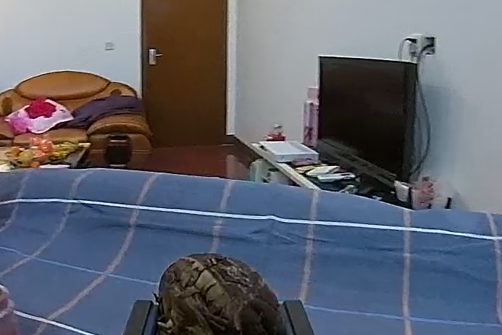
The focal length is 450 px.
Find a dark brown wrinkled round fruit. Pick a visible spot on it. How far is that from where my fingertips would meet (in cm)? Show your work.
Where the fingertips would meet: at (217, 320), depth ≈ 12.9 cm
Dark brown wrinkled round fruit: at (218, 325), depth ≈ 10.2 cm
Ahead = object depth - fingertip depth = 10.2 - 12.9 = -2.7 cm
Right of the fingertips ≈ 0.0 cm
Down from the fingertips ≈ -0.6 cm
Distance = sqrt(ahead^2 + right^2 + down^2) = sqrt((-2.7)^2 + 0.0^2 + (-0.6)^2) = 2.8 cm
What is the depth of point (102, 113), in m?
3.516
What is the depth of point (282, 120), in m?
3.178
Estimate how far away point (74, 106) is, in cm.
372.1
